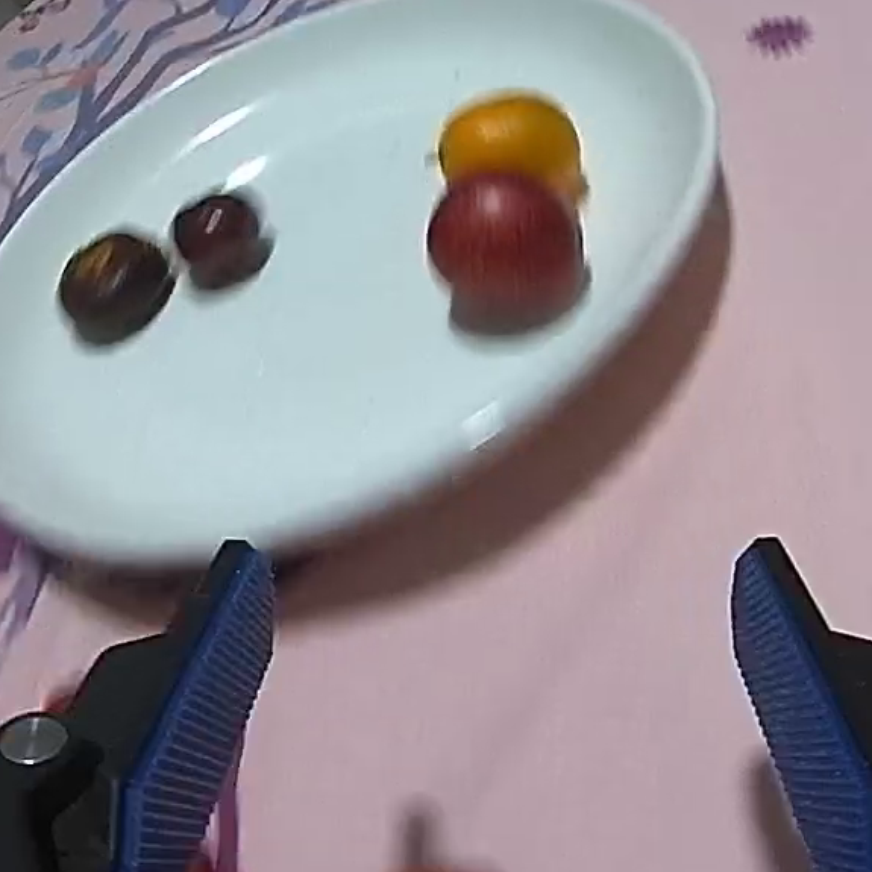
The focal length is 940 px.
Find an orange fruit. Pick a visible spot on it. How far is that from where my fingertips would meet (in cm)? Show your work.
Where the fingertips would meet: at (514, 579), depth ≈ 12.9 cm
Orange fruit: at (504, 132), depth ≈ 26.6 cm
Forward = object depth - fingertip depth = 26.6 - 12.9 = 13.7 cm
Right of the fingertips ≈ -0.2 cm
Down from the fingertips ≈ -9.1 cm
Straight-line distance = √(forward² + right² + down²) = √(13.7² + (-0.2)² + (-9.1)²) = 16.4 cm
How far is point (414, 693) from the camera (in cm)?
19.2
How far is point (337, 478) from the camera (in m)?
0.231
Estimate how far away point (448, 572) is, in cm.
21.2
